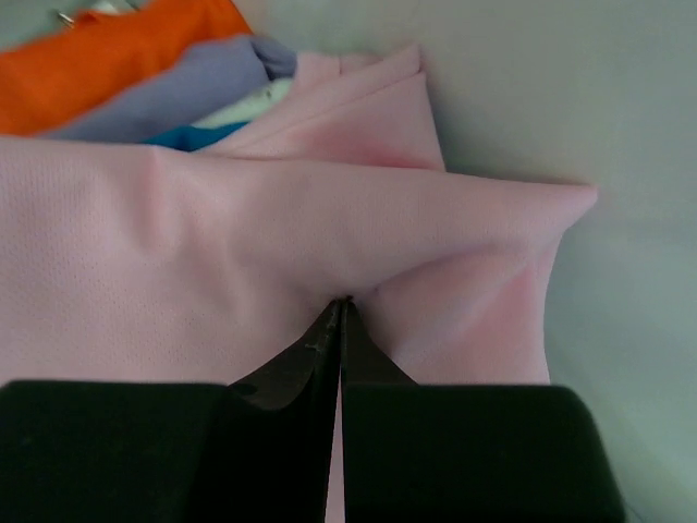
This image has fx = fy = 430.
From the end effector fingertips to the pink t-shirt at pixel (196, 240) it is 5 centimeters.
